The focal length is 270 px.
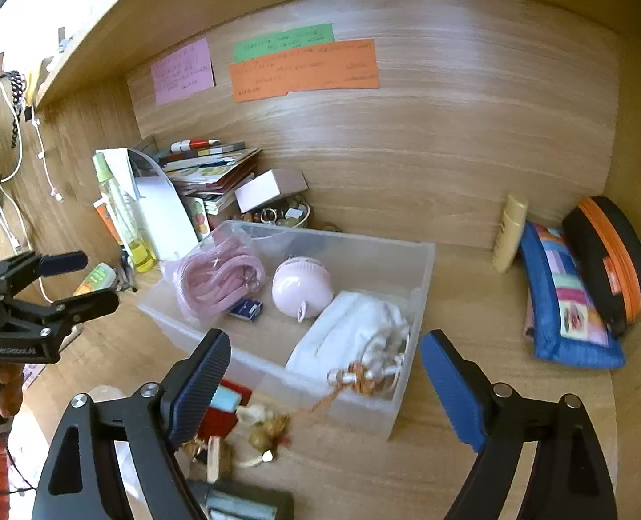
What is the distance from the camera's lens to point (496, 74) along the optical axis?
0.666 ft

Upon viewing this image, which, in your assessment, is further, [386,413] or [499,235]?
[499,235]

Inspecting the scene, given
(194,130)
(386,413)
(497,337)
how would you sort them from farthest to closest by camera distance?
(194,130) → (497,337) → (386,413)

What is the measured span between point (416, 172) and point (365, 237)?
0.128m

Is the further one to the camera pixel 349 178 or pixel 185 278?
pixel 349 178

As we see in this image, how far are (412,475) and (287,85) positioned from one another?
43.3 cm

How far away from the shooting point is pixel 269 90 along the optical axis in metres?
0.316

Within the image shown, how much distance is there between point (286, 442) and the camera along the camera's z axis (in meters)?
0.189

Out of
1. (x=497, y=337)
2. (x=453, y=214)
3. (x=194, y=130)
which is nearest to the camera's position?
(x=497, y=337)

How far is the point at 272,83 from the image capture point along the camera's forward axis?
308 mm

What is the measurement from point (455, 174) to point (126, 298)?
0.507 metres

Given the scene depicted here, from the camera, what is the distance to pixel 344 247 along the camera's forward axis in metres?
0.283

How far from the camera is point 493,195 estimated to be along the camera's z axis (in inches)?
11.51

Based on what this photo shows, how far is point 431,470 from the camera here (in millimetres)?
152

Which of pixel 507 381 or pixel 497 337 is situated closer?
pixel 507 381

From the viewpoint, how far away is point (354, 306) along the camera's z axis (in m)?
0.242

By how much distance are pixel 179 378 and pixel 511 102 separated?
36.4cm

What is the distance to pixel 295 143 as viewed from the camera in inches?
14.00

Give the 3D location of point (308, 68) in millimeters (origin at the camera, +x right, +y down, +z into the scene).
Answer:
(-15, -237, 280)

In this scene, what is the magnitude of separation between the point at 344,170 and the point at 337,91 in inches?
4.23

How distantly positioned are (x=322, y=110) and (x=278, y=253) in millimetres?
190

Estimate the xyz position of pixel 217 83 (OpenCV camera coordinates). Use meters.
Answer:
(-0.155, -0.264, 0.328)

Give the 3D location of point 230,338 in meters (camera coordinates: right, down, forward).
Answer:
(-0.100, 0.086, 0.284)
